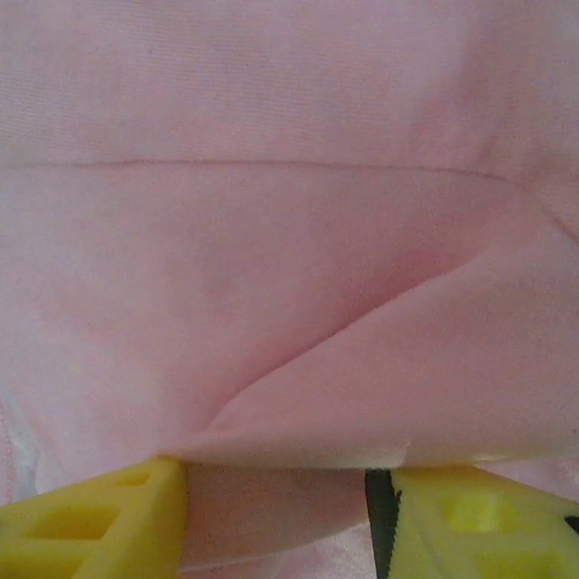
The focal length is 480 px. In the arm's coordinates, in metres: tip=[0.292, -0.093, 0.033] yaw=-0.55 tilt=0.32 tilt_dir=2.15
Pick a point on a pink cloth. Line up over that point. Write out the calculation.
Pink cloth: pixel (335, 234)
Where the gripper would land: (275, 466)
Offset right in the picture ≈ 0.008 m
Offset up in the picture ≈ 0.042 m
Picture right, in the arm's axes = (cos(yaw), sin(yaw)) = (cos(-0.55), sin(-0.55)) = (0.853, -0.523)
Picture up, in the arm's axes = (-sin(yaw), cos(yaw)) = (0.523, 0.853)
Move = offset right · picture right + offset up · picture up = 0.008 · (0.853, -0.523) + 0.042 · (0.523, 0.853) = (0.029, 0.032) m
Goal = tip + move = (0.292, -0.093) + (0.029, 0.032) = (0.321, -0.061) m
Length of the move = √(0.029² + 0.032²) = 0.043 m
Lined up before moving (within 0.02 m)? 0.043 ≥ 0.02, so no
